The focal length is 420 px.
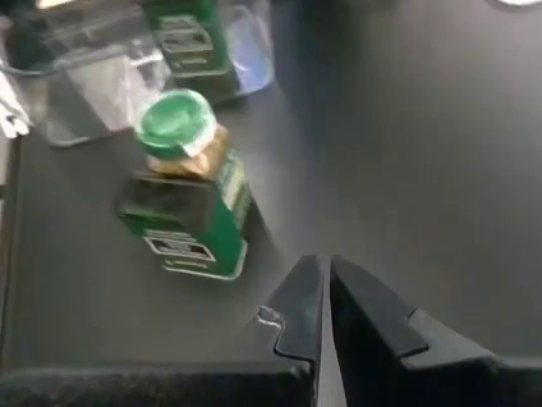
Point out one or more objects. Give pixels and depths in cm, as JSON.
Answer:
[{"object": "green-lidded jar", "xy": [183, 188], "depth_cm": 24.3}]

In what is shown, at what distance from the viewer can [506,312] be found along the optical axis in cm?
24.9

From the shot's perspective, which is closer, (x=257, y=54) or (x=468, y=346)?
(x=468, y=346)

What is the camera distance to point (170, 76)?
37.5 cm

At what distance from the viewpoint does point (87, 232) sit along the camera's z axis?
0.340 meters

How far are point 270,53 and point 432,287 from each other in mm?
243

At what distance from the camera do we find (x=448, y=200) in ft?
0.976

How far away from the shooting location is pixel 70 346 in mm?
291

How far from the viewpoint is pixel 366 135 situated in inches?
13.48

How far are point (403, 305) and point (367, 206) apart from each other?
0.777 feet

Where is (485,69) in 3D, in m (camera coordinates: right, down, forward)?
(0.190, -0.119, 0.358)

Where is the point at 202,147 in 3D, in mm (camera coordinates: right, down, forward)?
(-39, -32, 241)

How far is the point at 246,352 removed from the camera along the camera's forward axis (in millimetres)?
60

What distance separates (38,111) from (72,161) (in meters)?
0.049

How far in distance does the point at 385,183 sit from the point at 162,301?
184mm

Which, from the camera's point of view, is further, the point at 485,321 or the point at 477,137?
the point at 477,137

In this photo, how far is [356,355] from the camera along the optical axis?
3.07 inches

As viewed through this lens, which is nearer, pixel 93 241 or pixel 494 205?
pixel 494 205
